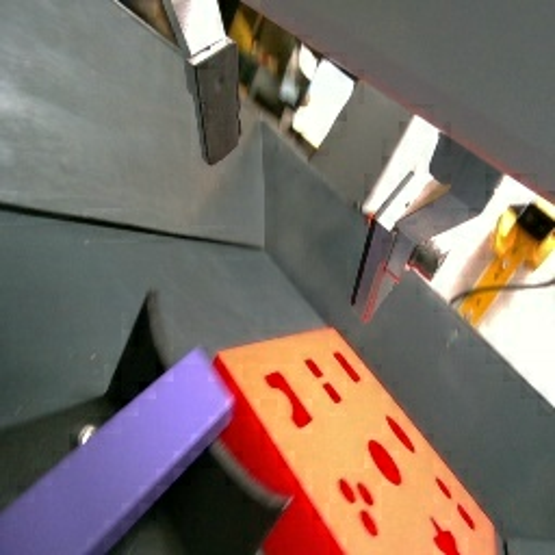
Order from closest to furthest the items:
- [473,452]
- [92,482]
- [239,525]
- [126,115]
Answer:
1. [92,482]
2. [239,525]
3. [126,115]
4. [473,452]

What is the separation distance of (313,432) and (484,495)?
371 millimetres

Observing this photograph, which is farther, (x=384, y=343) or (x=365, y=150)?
(x=365, y=150)

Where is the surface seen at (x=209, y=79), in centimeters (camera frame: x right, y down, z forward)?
(-2.9, -6.9, 15.6)

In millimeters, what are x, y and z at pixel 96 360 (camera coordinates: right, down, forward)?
(-128, 46, 247)

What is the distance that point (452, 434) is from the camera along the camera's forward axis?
0.498 meters

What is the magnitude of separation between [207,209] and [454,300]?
0.424 metres

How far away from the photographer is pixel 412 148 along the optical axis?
2.135 feet

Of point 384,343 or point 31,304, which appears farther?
point 384,343

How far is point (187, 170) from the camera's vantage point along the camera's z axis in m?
0.480

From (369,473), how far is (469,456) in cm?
31.0

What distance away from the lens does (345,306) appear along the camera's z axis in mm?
585

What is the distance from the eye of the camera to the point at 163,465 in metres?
0.151

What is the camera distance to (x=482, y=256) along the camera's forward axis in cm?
57.0

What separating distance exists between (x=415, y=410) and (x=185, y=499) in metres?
0.435

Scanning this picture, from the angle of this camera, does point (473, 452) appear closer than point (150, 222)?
No

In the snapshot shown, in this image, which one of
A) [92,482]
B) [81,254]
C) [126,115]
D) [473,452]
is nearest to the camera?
[92,482]

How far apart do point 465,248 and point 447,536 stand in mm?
408

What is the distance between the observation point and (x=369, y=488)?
10.03 inches

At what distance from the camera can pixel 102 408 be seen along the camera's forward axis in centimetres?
21.4

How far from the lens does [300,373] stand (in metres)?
0.306

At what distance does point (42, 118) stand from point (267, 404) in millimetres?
288

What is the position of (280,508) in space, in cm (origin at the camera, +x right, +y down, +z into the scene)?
(0.4, 8.2, 15.9)
